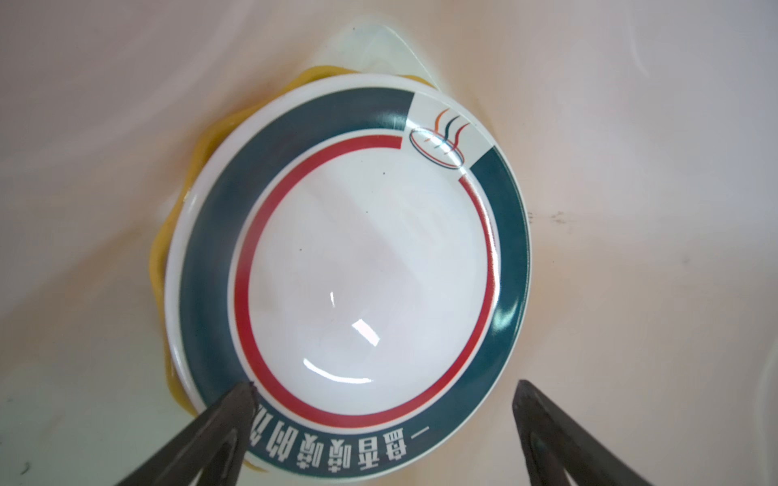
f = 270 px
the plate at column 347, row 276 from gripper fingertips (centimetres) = 5.8
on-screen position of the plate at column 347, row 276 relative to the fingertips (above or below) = above
